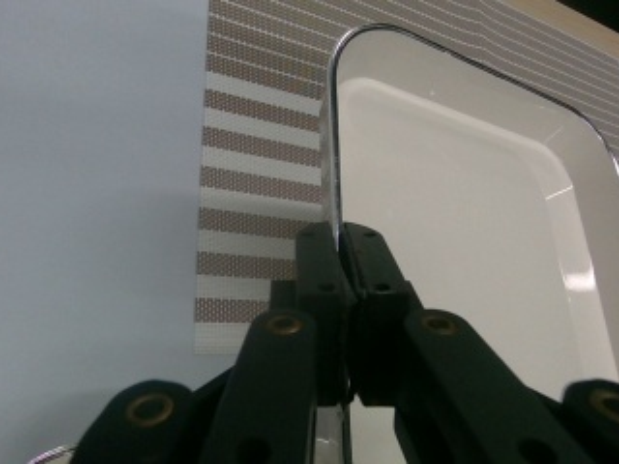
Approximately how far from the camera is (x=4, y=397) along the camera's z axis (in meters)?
0.156

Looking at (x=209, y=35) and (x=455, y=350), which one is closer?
(x=455, y=350)

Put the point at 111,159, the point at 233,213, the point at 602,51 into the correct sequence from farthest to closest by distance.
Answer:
the point at 602,51 → the point at 233,213 → the point at 111,159

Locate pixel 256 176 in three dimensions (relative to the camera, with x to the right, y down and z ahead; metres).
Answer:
(-0.029, -0.030, 0.228)

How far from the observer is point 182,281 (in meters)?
0.198

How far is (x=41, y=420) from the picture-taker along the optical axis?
0.160 meters

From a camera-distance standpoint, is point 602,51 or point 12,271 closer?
point 12,271

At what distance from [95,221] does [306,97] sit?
0.141 metres

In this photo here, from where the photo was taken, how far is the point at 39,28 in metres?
0.193

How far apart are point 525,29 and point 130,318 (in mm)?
417

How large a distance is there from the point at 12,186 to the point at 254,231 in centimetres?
11.0

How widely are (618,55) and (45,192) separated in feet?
2.029

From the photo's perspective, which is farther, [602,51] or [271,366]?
[602,51]

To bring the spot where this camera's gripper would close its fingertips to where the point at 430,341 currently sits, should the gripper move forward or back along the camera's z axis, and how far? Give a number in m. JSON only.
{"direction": "back", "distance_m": 0.045}

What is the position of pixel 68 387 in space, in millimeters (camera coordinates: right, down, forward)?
(-98, 64, 167)

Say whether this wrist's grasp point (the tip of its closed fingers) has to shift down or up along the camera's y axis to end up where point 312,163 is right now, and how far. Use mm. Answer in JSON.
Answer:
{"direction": "up", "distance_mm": 48}

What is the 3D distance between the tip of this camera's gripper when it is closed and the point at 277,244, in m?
0.114

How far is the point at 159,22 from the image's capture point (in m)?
0.222

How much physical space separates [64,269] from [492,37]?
0.374m

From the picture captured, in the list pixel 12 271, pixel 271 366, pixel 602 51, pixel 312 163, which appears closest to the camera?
pixel 271 366

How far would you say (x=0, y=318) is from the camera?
0.161 metres

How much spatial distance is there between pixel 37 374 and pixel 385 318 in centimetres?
15.4

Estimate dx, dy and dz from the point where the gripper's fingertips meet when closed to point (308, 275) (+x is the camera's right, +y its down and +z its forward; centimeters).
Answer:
(-0.6, 0.1, -2.8)

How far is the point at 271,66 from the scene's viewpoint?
25.0cm

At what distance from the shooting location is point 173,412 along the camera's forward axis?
0.056m

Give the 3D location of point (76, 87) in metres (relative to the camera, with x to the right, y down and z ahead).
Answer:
(-0.111, -0.069, 0.195)

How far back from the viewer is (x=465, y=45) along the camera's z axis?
0.345 meters
